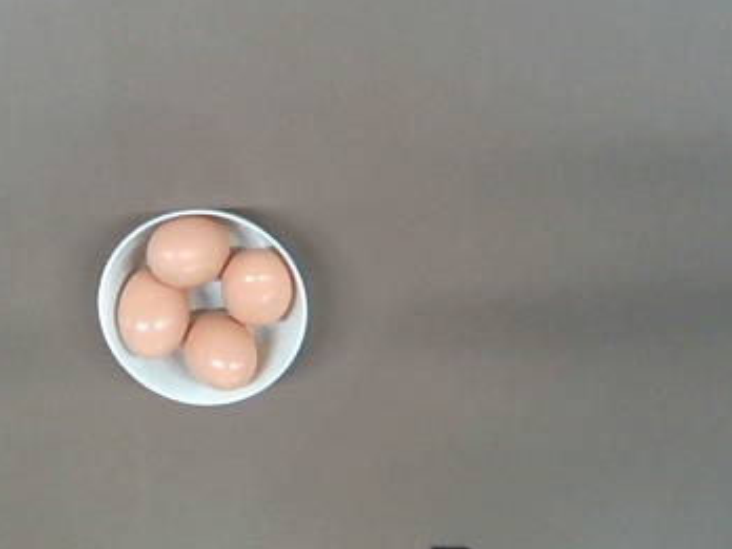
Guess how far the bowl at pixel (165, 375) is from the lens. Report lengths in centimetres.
48.4 centimetres
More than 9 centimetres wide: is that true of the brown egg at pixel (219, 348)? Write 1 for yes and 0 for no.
0
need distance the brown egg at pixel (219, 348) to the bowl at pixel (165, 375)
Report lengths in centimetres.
4.1 centimetres
